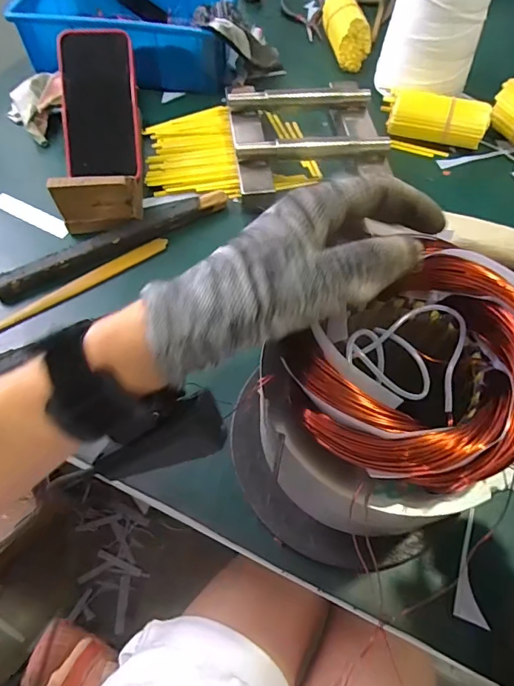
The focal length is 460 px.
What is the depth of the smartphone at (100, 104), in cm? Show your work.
Edge pixels: (94, 29), (105, 176)
Real size across the line of sight ≈ 16.5 cm
Size in pixels = √((105 - 94)² + (176 - 29)²) = 147 px
Depth = focal length × real size / size in pixels = 460 × 16.5 / 147 = 51.6 cm
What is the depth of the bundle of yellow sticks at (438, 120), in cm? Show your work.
Edge pixels: (389, 111), (489, 125)
Real size across the line of sight ≈ 12.7 cm
Size in pixels = √((489 - 389)² + (125 - 111)²) = 101 px
Depth = focal length × real size / size in pixels = 460 × 12.7 / 101 = 57.8 cm
